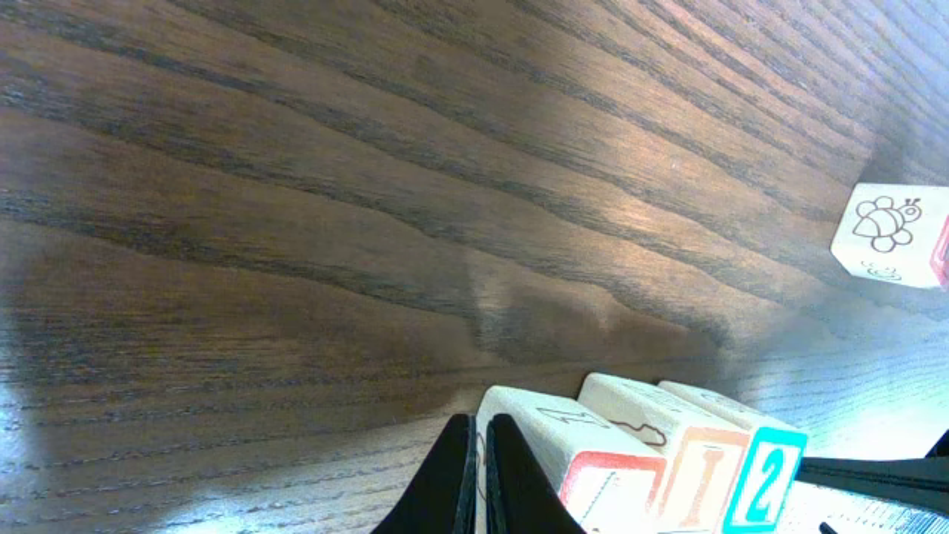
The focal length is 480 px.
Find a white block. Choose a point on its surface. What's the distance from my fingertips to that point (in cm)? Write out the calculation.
Where the fingertips would meet: at (473, 439), depth ≈ 9.5 cm
White block: at (891, 239), depth ≈ 17.3 cm
Forward = object depth − fingertip depth = 17.3 − 9.5 = 7.8 cm
Right of the fingertips ≈ 15.1 cm
Down from the fingertips ≈ -4.4 cm
Straight-line distance = √(forward² + right² + down²) = √(7.8² + 15.1² + (-4.4)²) = 17.6 cm
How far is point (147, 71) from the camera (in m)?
0.07
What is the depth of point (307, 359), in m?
0.09
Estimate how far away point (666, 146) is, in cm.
12.6
